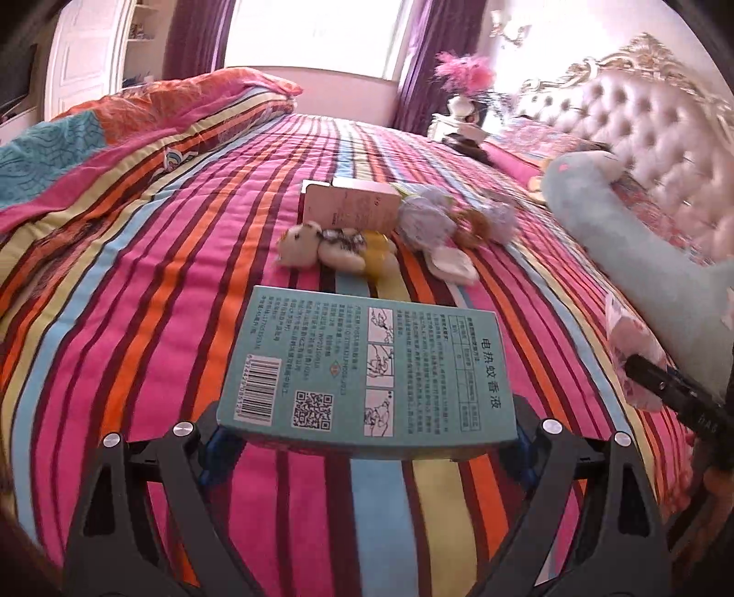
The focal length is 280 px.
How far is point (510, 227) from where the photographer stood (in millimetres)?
363

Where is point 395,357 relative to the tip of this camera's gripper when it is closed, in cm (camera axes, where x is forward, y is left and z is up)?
(-5.0, -0.9, 1.8)

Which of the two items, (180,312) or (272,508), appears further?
(180,312)

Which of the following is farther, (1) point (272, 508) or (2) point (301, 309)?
(1) point (272, 508)

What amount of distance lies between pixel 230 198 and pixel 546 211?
32.41 inches

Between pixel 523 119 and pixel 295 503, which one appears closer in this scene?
pixel 295 503

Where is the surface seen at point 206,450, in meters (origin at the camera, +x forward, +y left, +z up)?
(0.063, 0.046, -0.043)

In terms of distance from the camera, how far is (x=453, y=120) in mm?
1514

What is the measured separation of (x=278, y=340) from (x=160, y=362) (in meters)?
0.139

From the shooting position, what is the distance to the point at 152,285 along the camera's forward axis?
0.195m

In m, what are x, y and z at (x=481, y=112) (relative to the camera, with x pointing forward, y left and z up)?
(1.706, -0.892, 1.451)

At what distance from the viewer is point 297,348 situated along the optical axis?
7.9 cm

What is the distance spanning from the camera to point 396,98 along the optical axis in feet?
6.995

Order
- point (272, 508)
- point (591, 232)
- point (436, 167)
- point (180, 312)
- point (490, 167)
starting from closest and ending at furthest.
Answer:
point (272, 508) < point (180, 312) < point (591, 232) < point (436, 167) < point (490, 167)

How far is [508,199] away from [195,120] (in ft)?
2.532

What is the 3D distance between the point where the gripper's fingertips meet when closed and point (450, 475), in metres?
0.088

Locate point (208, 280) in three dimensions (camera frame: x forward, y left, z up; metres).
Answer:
(0.216, 0.137, 0.016)

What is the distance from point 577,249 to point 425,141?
881 mm

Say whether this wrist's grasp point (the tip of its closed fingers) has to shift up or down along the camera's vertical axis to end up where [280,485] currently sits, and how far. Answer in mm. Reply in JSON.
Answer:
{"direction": "down", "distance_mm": 63}

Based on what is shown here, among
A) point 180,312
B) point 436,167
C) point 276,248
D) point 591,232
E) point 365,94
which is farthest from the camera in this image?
point 365,94

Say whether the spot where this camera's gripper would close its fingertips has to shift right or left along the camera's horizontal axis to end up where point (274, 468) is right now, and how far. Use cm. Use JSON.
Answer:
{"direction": "left", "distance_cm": 5.0}

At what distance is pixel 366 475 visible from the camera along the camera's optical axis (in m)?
0.136

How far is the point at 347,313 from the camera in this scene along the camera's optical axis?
0.087 metres

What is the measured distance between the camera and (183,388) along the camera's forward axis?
14.5 centimetres

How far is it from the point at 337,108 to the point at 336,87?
0.209 metres

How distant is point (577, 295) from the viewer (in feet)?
1.147

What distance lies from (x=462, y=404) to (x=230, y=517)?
0.128 metres
